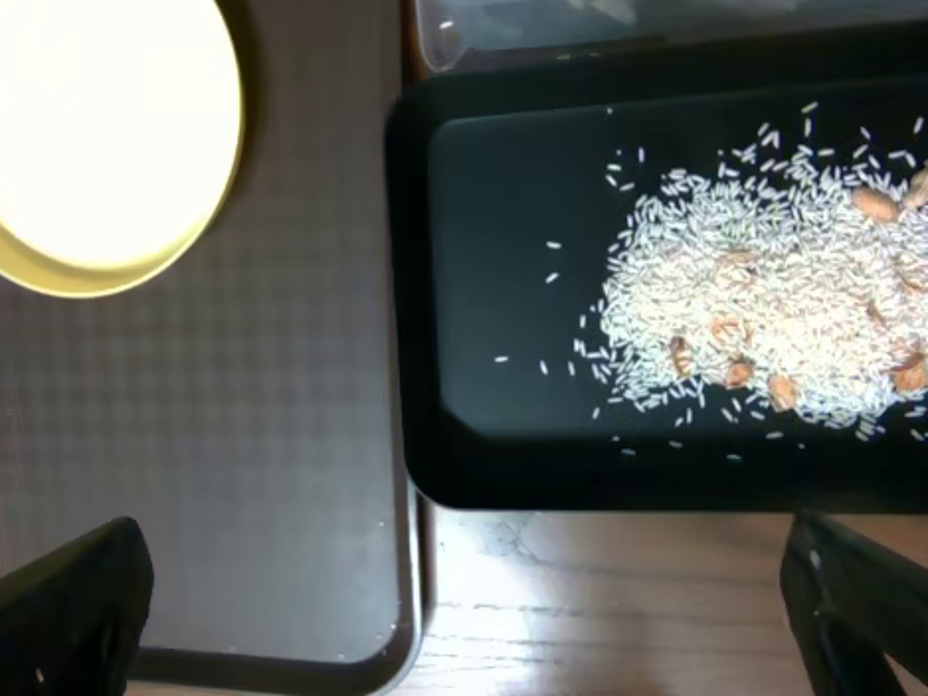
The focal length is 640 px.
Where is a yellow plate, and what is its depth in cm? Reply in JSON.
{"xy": [78, 95], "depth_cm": 33.0}
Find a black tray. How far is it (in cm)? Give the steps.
Position in the image: (505, 139)
Edges: (740, 42), (740, 509)
Apparent size = 509 − 42 = 467 px
Real size ≈ 19.8 cm
Depth = focal length × real size ÷ apparent size = 640 × 19.8 ÷ 467 = 27.1 cm
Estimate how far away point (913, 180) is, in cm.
27.0
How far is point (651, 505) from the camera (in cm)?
27.9
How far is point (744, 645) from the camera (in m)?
0.305
